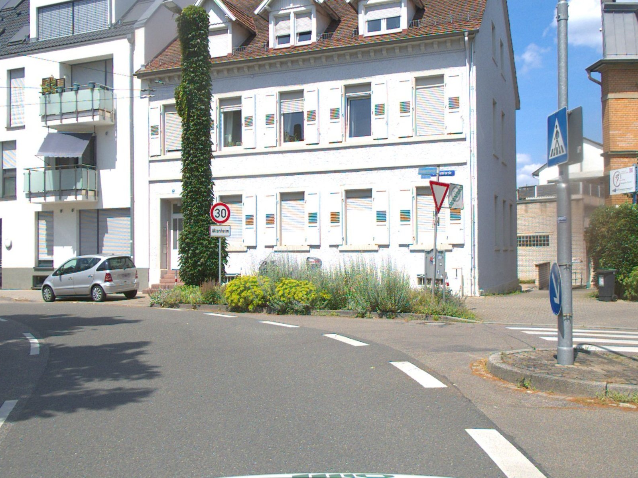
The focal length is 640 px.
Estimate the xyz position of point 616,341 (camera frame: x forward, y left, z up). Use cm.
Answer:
(1019, -467, -153)

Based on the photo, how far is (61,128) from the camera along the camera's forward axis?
87.9 ft

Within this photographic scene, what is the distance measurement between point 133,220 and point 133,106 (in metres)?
4.46

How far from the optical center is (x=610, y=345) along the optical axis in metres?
9.63

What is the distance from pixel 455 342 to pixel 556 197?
4377 cm

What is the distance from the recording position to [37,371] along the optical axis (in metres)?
7.99

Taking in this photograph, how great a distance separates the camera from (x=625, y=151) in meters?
23.4

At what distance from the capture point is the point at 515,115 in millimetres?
31709

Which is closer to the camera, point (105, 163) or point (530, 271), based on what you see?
point (105, 163)

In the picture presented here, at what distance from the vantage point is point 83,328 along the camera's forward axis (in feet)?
41.6

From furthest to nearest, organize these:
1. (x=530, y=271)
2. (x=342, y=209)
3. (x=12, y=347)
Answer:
1. (x=530, y=271)
2. (x=342, y=209)
3. (x=12, y=347)

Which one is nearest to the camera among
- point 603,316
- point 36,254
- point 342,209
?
point 603,316

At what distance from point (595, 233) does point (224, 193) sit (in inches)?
519

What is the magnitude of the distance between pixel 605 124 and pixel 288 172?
1178 centimetres

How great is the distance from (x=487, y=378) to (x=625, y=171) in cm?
1579

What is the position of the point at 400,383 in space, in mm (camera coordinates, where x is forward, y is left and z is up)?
(6945, -881, -1482)

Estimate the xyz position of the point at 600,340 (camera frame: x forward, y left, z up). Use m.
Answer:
(10.30, -4.47, -1.53)

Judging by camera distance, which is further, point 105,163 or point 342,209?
point 105,163

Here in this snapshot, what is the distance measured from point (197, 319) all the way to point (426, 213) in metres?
10.1

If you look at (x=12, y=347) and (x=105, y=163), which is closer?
(x=12, y=347)

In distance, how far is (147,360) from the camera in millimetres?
8540

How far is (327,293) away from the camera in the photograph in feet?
52.0

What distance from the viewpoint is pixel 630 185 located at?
803 inches
